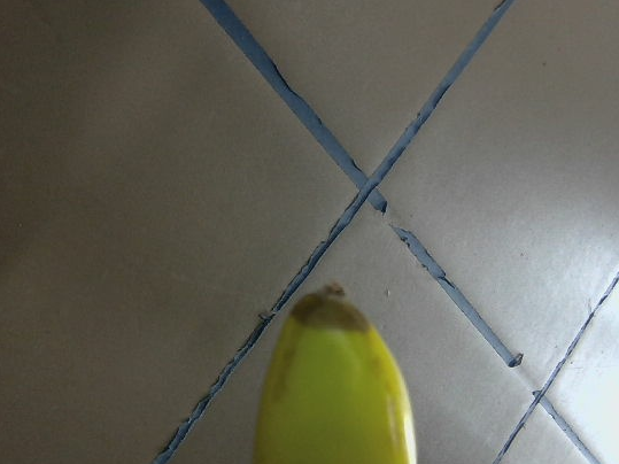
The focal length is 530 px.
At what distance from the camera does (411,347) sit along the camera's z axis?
45.0 cm

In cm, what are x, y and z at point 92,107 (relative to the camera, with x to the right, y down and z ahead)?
(-10.3, -5.9, 24.9)

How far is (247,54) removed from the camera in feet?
0.938

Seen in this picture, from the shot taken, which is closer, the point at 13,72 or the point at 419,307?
the point at 13,72

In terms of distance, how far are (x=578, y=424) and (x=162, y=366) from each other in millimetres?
605

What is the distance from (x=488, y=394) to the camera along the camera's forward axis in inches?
21.51

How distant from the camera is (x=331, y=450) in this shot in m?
0.141

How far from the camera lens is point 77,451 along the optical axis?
0.299 metres

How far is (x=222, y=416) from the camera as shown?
13.92 inches

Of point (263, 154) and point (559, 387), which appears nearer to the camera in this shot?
point (263, 154)

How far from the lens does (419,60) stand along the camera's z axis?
1.177 feet

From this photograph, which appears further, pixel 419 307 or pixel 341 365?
pixel 419 307

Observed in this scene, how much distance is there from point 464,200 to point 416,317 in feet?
0.336

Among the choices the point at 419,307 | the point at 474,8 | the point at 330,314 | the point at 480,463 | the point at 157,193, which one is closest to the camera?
the point at 330,314

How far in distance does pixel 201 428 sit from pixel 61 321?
12.5cm

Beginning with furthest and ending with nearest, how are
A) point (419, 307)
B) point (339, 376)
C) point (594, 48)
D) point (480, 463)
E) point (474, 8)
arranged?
point (480, 463) > point (594, 48) > point (419, 307) > point (474, 8) > point (339, 376)

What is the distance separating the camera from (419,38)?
353 mm

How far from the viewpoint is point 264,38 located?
0.289 metres

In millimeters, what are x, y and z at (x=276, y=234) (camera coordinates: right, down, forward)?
(-21, 2, 334)

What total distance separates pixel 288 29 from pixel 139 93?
0.093 m

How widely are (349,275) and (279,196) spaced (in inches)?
3.52

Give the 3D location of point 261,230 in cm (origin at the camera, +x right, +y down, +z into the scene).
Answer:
(-3.0, -0.1, 32.6)

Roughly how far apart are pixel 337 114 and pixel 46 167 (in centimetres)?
17.1
